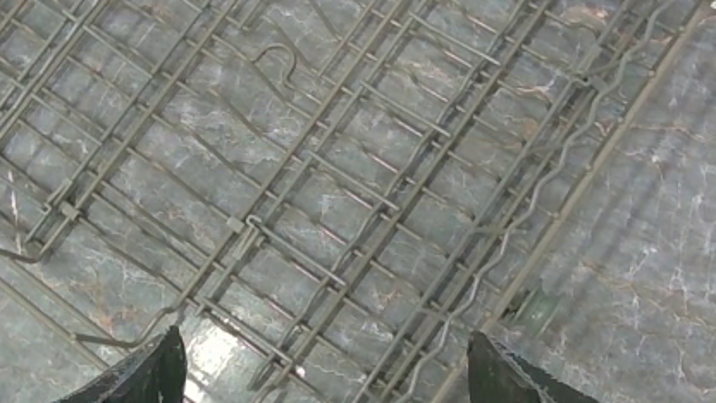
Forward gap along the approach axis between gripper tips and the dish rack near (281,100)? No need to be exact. Roughly 30 centimeters.
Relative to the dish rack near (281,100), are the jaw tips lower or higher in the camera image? Lower.
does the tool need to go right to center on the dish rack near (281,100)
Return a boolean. False
